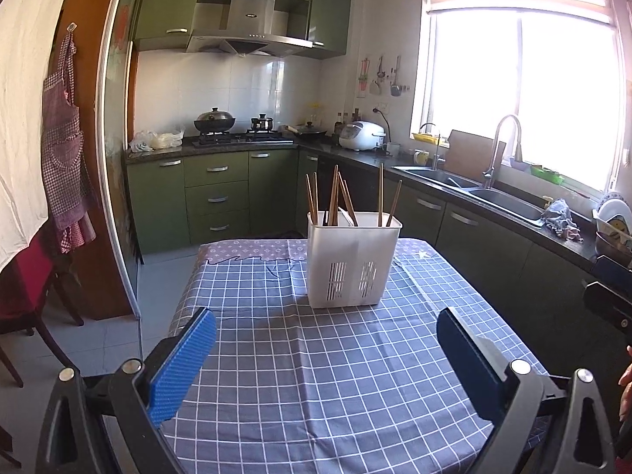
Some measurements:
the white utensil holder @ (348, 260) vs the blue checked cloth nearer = The blue checked cloth
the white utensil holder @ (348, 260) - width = 138 mm
